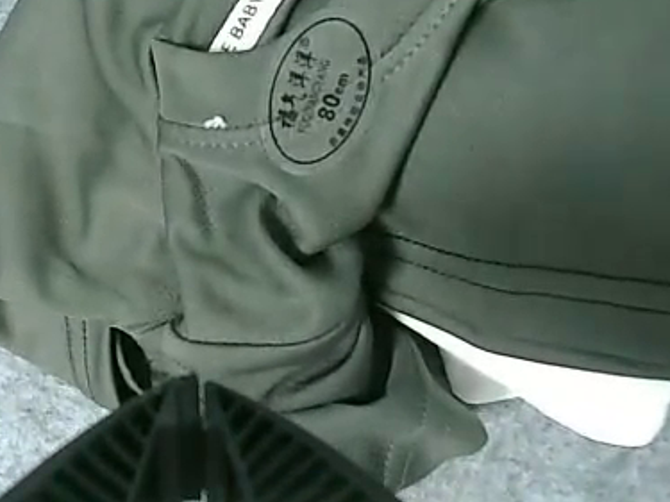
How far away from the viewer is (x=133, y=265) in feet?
0.703

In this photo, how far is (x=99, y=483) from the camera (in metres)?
0.100

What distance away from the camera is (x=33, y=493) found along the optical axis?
9.6cm

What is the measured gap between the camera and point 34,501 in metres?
0.095

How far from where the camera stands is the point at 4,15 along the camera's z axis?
20.9 centimetres
